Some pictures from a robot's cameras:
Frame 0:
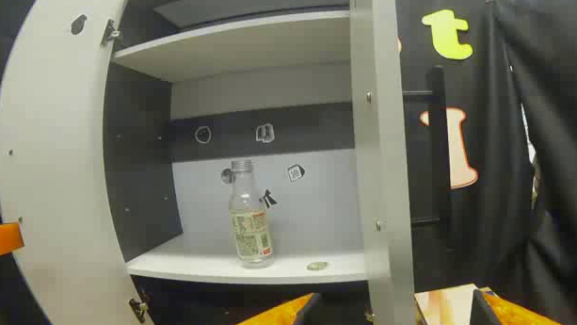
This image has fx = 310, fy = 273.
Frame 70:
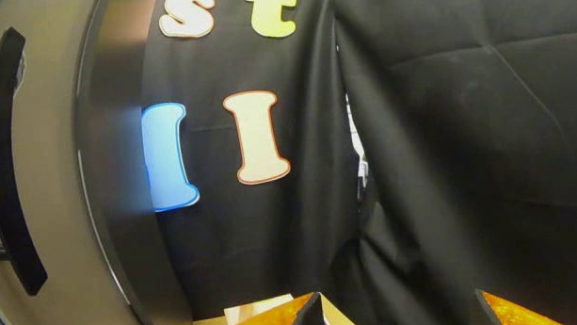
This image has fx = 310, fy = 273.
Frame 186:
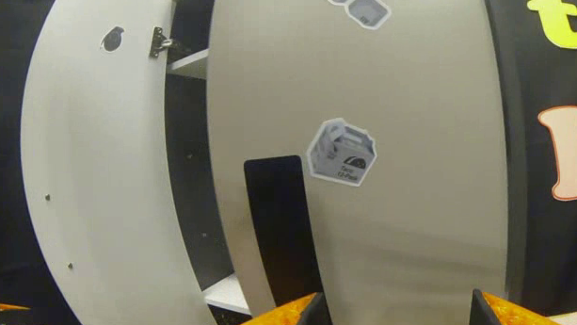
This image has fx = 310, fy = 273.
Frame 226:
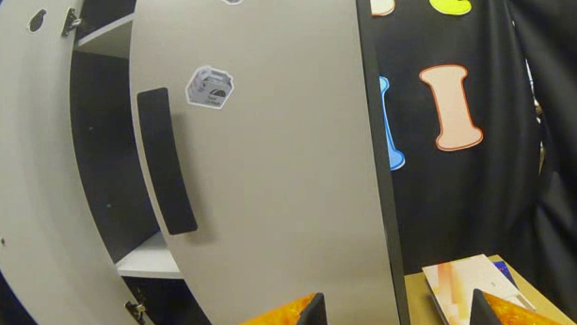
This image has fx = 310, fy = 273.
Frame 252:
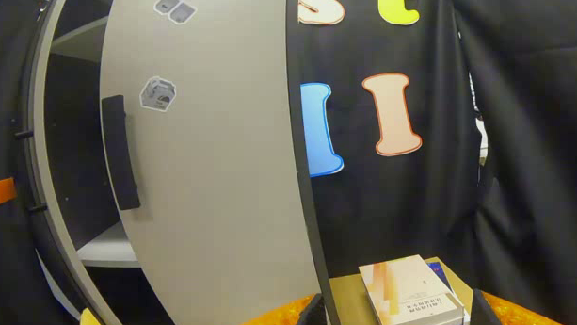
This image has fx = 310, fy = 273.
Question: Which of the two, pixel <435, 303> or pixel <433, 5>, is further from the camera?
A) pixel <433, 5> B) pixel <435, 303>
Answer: A) pixel <433, 5>

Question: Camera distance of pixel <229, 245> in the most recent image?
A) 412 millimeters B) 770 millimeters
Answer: A) 412 millimeters

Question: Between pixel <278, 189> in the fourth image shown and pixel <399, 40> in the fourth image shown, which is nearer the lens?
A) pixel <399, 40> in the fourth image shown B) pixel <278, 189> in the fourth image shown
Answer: B) pixel <278, 189> in the fourth image shown

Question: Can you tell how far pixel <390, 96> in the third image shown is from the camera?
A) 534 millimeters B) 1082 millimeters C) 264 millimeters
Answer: C) 264 millimeters

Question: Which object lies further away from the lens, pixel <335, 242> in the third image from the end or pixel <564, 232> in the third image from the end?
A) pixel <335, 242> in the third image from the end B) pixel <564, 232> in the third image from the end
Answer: B) pixel <564, 232> in the third image from the end

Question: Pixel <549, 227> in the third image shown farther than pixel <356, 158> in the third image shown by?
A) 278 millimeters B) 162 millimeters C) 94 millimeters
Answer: A) 278 millimeters

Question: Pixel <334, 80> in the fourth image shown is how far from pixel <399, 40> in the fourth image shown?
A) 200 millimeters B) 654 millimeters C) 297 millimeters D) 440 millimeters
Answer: B) 654 millimeters

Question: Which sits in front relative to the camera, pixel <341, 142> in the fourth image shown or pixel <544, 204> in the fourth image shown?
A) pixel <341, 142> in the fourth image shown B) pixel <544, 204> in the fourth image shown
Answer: A) pixel <341, 142> in the fourth image shown

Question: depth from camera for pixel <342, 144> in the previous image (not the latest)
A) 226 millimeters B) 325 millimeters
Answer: B) 325 millimeters

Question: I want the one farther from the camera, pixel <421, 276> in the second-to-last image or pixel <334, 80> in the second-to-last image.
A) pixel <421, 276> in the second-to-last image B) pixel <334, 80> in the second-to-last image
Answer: A) pixel <421, 276> in the second-to-last image

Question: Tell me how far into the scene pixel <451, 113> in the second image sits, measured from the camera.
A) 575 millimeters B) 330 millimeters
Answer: A) 575 millimeters

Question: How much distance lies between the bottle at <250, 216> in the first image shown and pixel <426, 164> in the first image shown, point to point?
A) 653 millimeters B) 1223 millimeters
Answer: A) 653 millimeters

